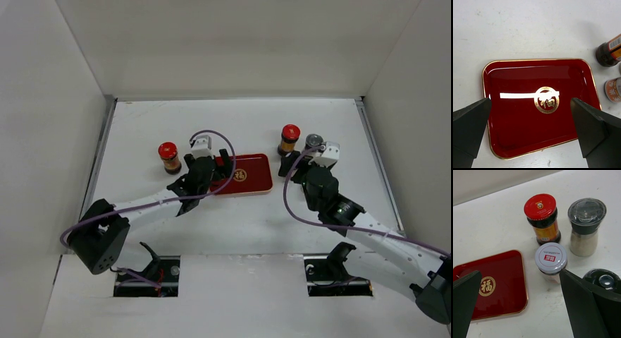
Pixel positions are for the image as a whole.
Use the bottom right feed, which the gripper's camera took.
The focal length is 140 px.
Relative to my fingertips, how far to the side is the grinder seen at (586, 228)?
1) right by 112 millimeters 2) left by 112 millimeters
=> 1
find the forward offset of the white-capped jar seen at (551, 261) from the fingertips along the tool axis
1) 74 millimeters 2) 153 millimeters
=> 1
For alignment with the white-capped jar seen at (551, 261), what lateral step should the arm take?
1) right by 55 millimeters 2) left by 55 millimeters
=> 1
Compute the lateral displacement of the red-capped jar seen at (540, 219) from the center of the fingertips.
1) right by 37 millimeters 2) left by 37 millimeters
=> 1
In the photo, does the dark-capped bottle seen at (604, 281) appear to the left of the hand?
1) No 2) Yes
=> 1
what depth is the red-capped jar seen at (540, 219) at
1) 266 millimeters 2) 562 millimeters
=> 1
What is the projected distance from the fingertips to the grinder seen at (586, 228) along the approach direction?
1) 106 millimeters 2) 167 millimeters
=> 1
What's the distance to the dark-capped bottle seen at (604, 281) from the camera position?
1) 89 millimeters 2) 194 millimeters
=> 2
